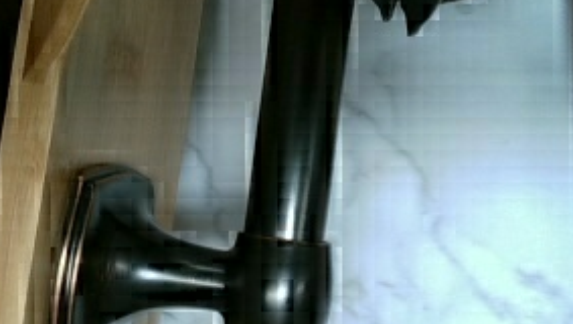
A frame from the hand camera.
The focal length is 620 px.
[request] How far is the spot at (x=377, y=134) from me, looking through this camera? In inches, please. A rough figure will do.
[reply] ~9 inches
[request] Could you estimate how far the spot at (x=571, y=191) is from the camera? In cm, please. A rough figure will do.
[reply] ~22 centimeters
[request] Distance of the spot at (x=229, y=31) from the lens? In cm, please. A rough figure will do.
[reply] ~24 centimeters
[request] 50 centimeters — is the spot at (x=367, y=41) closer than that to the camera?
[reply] yes
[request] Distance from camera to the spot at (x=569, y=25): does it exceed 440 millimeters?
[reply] no
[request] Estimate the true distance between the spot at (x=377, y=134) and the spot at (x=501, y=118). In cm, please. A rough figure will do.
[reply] ~4 centimeters
